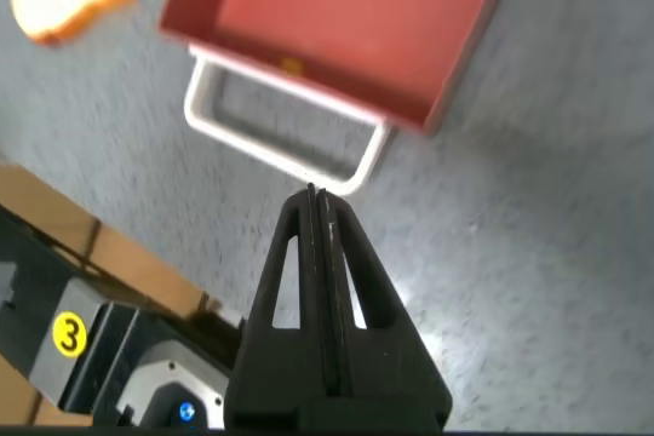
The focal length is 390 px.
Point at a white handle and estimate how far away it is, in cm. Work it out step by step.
Pixel: (210, 61)
Opposite edges: (261, 160), (293, 81)
Span in pixels = √((293 − 261)² + (160 − 81)²) = 85 px
Actual span ≈ 6.4 cm
Distance from the camera = focal length × actual span ÷ span in pixels = 390 × 6.4 ÷ 85 = 29.4 cm
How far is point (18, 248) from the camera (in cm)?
46.5
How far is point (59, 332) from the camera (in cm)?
43.2
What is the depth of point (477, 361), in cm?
25.8
